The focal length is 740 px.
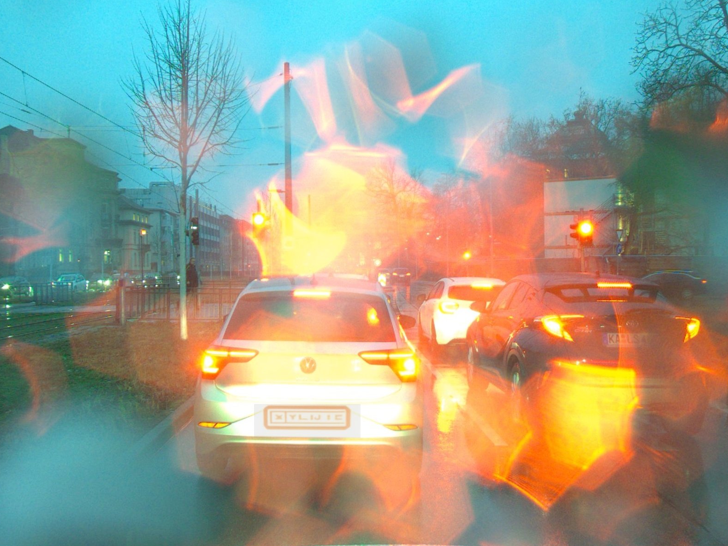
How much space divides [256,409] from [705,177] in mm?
12277

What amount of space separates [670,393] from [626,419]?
43cm

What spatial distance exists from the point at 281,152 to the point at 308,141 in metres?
1.23

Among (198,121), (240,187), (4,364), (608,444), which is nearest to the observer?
(608,444)

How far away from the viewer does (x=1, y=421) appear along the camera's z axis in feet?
22.3

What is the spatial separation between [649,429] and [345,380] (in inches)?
119

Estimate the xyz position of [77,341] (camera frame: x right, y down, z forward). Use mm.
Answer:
(-5816, 1321, 15106)

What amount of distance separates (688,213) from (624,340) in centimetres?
914

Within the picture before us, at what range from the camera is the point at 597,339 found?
263 inches

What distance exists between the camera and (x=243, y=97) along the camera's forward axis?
14.2 meters

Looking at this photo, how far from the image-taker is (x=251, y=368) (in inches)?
203

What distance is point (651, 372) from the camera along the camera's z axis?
661 cm

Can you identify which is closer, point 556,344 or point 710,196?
point 556,344

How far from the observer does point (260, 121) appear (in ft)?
102

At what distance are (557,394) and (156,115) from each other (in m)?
9.86

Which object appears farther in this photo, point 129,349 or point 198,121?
point 198,121

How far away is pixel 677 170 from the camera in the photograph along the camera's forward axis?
14593 millimetres

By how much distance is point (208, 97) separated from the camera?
14325 millimetres

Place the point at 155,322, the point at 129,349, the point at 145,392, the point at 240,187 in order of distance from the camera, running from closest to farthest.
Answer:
1. the point at 145,392
2. the point at 129,349
3. the point at 155,322
4. the point at 240,187

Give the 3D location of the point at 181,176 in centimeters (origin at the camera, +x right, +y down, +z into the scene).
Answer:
(-354, -178, 1439)

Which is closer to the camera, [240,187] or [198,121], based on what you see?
[198,121]

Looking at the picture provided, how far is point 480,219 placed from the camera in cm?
1376

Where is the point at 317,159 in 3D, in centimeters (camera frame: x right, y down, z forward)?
(-197, -460, 3160)
